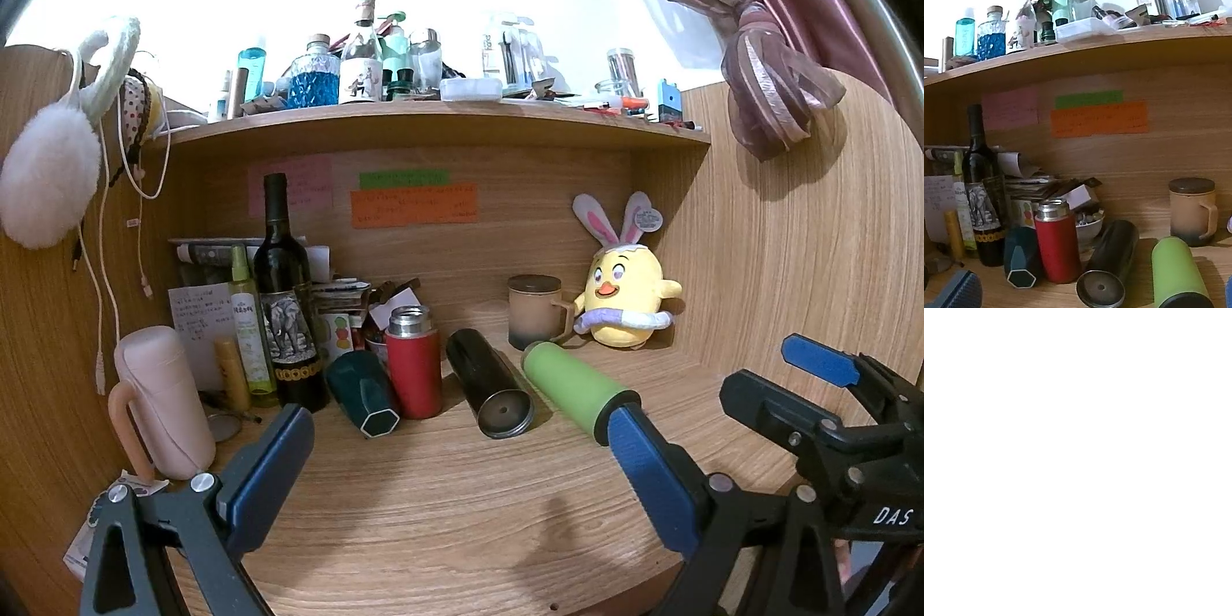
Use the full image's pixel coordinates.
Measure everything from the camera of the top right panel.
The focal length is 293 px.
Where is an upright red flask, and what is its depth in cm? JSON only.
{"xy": [1057, 240], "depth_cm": 42.4}
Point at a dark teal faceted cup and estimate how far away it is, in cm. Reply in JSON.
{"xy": [1020, 257], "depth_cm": 42.9}
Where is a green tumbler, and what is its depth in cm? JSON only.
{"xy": [1177, 280], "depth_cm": 31.5}
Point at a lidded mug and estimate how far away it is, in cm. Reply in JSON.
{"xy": [1191, 211], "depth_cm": 50.3}
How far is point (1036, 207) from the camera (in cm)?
54.5
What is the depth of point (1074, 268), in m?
0.445
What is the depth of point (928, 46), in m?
0.643
